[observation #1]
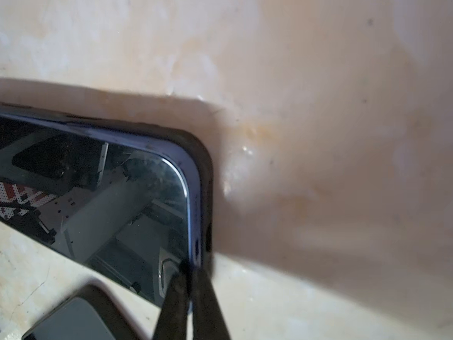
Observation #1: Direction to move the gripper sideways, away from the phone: right.
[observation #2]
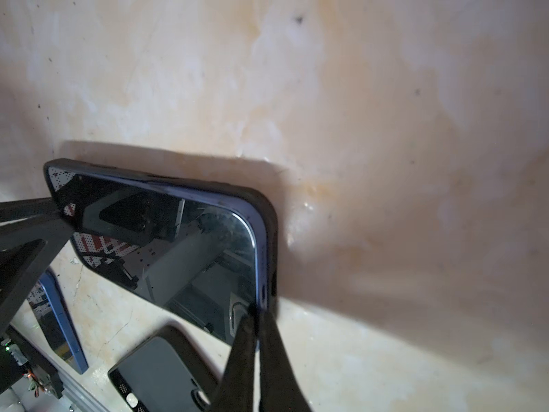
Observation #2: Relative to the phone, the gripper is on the right.
